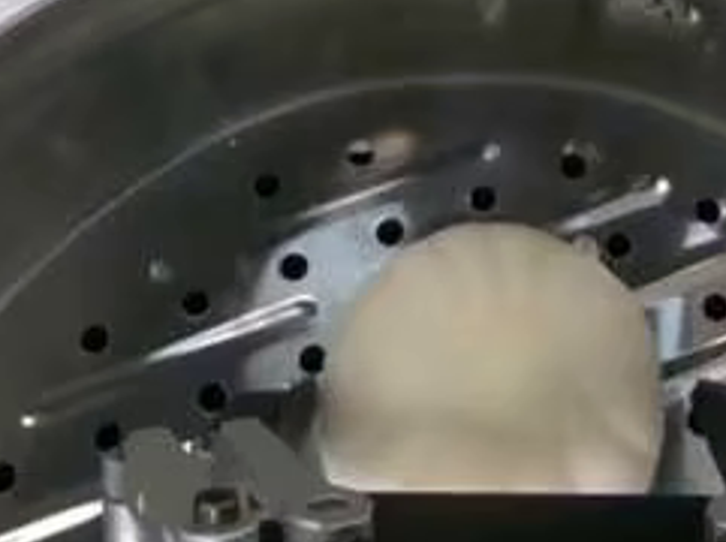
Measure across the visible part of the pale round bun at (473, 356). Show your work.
Real span ~ 7.7 cm
Opposite edges: (330, 354), (656, 360)
Apparent span = sqrt((656 - 330)**2 + (360 - 354)**2) = 326 px
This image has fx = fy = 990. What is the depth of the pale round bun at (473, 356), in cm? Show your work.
Distance = focal length * real span / apparent span = 990 * 7.7 / 326 = 23.4 cm
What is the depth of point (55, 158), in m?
0.212
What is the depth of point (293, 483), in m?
0.160
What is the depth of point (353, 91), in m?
0.254
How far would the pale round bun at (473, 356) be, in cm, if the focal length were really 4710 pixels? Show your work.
Distance = focal length * real span / apparent span = 4710 * 7.7 / 326 = 111.2 cm
